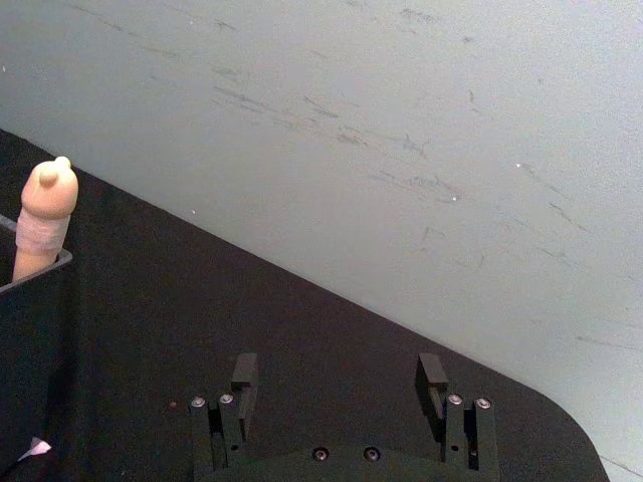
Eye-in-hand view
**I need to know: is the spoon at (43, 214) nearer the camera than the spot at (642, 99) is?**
Yep

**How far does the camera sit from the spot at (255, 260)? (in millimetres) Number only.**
445

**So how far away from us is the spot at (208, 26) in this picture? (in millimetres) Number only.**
393

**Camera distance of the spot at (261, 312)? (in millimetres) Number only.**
376

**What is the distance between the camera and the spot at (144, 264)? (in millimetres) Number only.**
375

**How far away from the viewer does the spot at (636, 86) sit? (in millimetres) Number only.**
315

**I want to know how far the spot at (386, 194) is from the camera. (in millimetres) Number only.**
404

